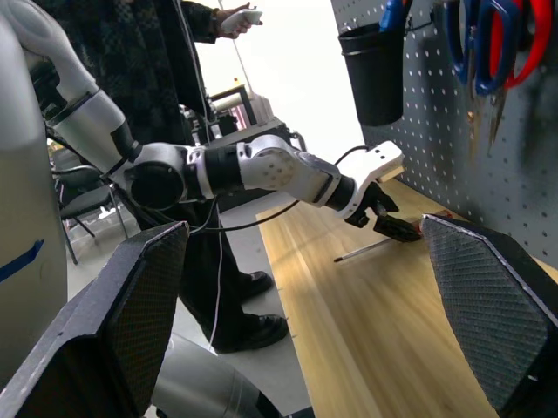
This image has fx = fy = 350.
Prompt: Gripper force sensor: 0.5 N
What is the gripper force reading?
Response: It reads 0.5 N.

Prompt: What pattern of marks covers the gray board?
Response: Holes

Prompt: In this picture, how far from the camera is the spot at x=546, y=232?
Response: 35.4 cm

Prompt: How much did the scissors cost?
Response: The photo can't tell me what they cost.

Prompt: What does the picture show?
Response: A white robot arm reaches over a wooden workbench beside a gray pegboard with scissors and a black cup hanging on it, while a person in dark clothes stands behind.

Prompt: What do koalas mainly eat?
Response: Koalas mainly eat eucalyptus leaves.

